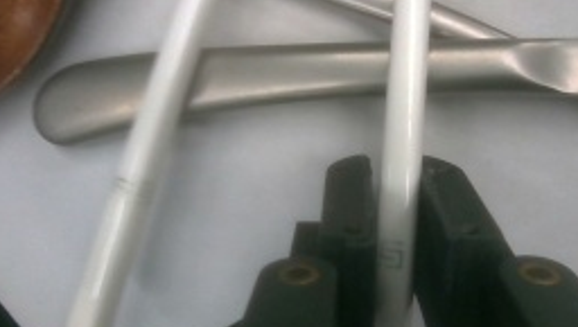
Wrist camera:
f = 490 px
Point (x=242, y=269) and the white chopstick at pixel (x=403, y=102): which one is nearer to the camera? The white chopstick at pixel (x=403, y=102) sits closer.
Give me the direct distance from the knife at pixel (x=500, y=68) to point (x=319, y=52). Round it. I'd say 4 cm.
What's the z-distance of point (x=319, y=52) from the camera? Round it. Roughly 11 cm.
Give me the direct distance from the white chopstick at pixel (x=403, y=102) to point (x=138, y=84). Round it. 6 cm
